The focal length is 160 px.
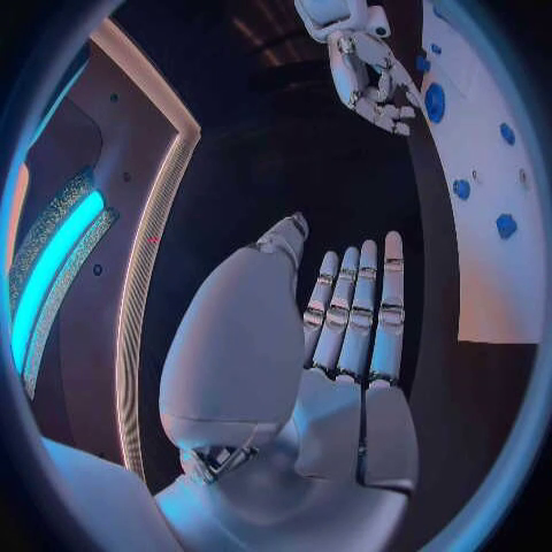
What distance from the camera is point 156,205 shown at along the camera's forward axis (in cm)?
116.5

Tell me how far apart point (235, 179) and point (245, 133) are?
1.307 ft

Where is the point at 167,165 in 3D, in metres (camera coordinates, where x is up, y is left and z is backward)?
(0.908, 1.132, -1.202)

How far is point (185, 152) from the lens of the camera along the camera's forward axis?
4.324 ft

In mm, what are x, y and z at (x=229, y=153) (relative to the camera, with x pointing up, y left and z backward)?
(769, 382, -1049)

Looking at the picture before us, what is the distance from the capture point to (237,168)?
961 millimetres

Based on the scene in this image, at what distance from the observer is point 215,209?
95.1 cm

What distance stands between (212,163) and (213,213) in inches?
18.62

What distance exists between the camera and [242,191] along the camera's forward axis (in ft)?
2.917

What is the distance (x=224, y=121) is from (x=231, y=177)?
80.5cm

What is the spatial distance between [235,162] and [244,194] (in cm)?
30.5

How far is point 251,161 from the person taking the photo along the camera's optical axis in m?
0.920

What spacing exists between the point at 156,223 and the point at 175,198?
0.882 ft

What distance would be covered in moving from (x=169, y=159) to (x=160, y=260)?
87.9 centimetres

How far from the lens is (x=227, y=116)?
124.4 cm

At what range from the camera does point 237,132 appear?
1.080 m

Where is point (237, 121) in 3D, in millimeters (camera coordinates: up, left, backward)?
(1132, 372, -1133)

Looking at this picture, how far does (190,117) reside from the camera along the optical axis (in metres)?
1.280
